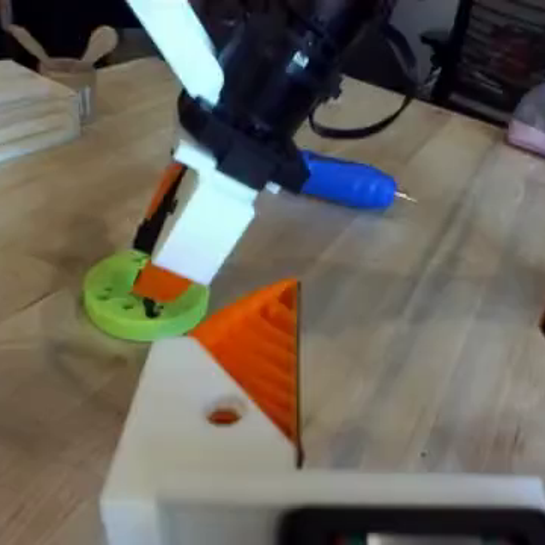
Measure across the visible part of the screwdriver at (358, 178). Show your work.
Real span ≈ 4.4 cm
Edge pixels: (352, 206), (362, 163)
Span in the image = √((362 − 352)² + (206 − 163)²) = 44 px
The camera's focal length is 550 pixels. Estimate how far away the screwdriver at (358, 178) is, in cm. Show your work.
Depth = focal length × real span / span in the image = 550 × 4.4 / 44 = 55.0 cm
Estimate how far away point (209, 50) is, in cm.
27.6
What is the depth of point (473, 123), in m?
0.891
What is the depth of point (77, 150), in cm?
58.7
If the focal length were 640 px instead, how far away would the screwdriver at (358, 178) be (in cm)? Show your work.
Depth = focal length × real span / span in the image = 640 × 4.4 / 44 = 64.0 cm
